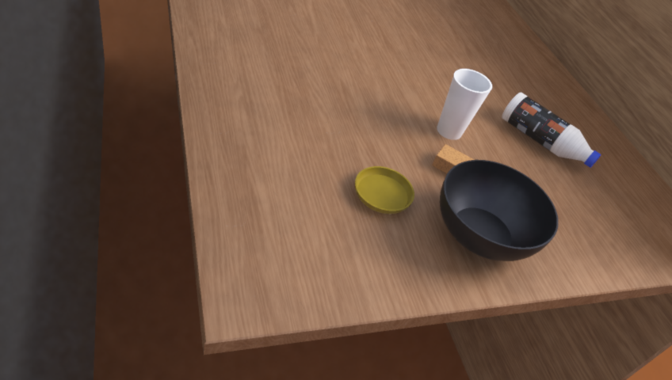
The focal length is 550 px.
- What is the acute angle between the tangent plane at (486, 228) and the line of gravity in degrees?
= 90
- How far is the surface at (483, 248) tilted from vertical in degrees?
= 11
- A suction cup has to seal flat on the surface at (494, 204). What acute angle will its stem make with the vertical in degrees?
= 40
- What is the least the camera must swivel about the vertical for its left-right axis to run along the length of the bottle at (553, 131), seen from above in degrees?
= 44
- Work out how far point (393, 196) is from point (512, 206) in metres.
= 0.193
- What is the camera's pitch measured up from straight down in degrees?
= 46
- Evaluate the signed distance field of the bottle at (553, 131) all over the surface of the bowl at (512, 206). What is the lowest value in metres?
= 0.192
